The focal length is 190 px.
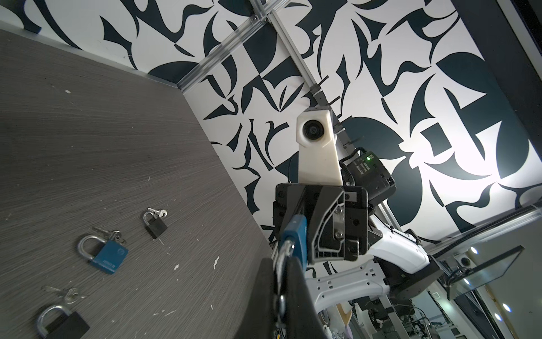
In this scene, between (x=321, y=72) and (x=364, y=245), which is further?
(x=321, y=72)

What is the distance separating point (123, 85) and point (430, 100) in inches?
37.01

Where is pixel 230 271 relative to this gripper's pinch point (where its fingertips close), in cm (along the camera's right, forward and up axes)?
(-12.6, 41.1, -22.3)

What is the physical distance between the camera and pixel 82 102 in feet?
1.258

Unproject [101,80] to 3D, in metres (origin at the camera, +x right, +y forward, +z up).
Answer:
(-0.422, 0.452, 0.183)

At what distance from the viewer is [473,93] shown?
612 mm

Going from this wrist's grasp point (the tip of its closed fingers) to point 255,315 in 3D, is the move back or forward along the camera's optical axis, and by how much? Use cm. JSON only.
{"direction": "back", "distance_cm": 3.5}

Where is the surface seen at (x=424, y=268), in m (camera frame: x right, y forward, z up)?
(0.303, 0.390, -0.205)

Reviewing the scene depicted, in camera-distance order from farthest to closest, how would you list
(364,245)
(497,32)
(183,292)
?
(497,32) > (183,292) > (364,245)

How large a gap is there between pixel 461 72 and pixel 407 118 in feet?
0.654

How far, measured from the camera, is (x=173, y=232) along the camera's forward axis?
0.417 meters

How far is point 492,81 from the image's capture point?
59.8 cm

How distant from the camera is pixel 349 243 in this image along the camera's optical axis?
186 mm

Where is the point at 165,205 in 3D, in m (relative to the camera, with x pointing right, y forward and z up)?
(-0.256, 0.433, -0.093)

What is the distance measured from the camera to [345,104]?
2.287 feet

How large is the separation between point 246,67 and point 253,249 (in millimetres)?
644

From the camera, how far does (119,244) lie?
0.308 m

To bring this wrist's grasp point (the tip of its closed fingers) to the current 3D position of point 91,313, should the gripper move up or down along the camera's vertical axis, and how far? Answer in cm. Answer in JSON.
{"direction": "down", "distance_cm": 13.9}

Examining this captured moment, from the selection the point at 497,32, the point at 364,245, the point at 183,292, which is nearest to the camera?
the point at 364,245

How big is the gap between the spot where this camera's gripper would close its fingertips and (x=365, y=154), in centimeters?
23.0

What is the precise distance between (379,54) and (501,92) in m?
0.389

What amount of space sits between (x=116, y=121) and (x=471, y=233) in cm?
109.7

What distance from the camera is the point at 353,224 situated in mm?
192

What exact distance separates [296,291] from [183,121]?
2.302ft

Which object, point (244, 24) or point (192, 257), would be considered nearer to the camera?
point (192, 257)

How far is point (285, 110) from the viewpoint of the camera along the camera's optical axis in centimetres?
74.6

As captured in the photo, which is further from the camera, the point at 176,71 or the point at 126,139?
the point at 176,71
